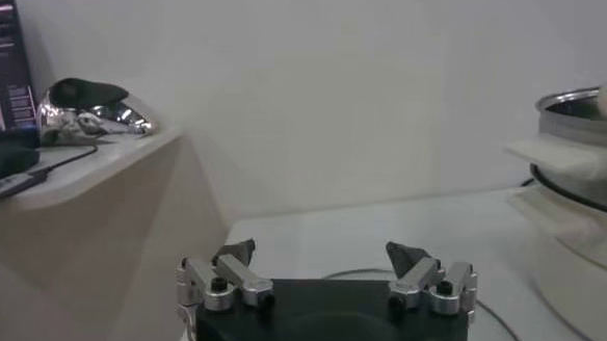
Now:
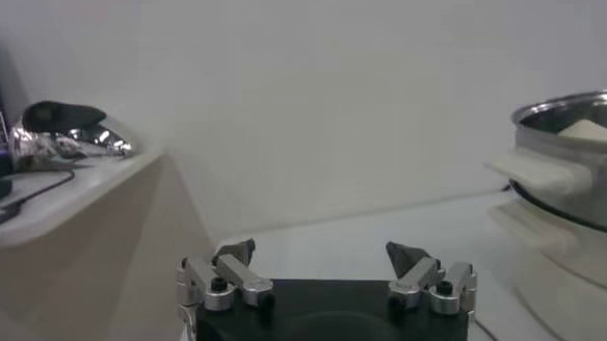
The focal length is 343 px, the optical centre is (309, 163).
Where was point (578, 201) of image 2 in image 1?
[602, 187]
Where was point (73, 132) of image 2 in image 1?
[96, 109]
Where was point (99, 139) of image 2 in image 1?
[121, 117]
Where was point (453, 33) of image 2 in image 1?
[478, 22]
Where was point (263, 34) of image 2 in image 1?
[284, 18]
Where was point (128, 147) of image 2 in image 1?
[148, 125]
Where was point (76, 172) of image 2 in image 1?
[98, 146]
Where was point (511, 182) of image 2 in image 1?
[532, 168]
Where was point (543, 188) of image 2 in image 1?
[565, 173]
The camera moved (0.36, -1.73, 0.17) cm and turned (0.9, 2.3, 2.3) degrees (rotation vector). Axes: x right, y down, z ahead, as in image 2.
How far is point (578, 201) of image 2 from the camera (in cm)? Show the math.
In image 1: (602, 187)
Lens distortion: small
Corrected for the turn = (602, 187) rotated by (-0.9, -2.3, -2.3) degrees = (580, 180)
Shift in y = 180 - 201 = -21 px
Pixels from centre = 180 - 163 = 17 px
Depth = (focal length * move down - pixels from centre * move ahead) / shift = (343 * (-1.73) - 17 * 0.17) / (-21) = (-593.39 - 2.89) / (-21) = -596.28 / (-21) = 28.4 cm
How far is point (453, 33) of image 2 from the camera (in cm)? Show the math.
In image 1: (478, 22)
Lens distortion: small
Corrected for the turn = (478, 22) rotated by (-0.9, -2.3, -2.3) degrees = (455, 25)
Shift in y = 25 - 33 = -8 px, too small to triangulate
Depth ~ 60.7 cm
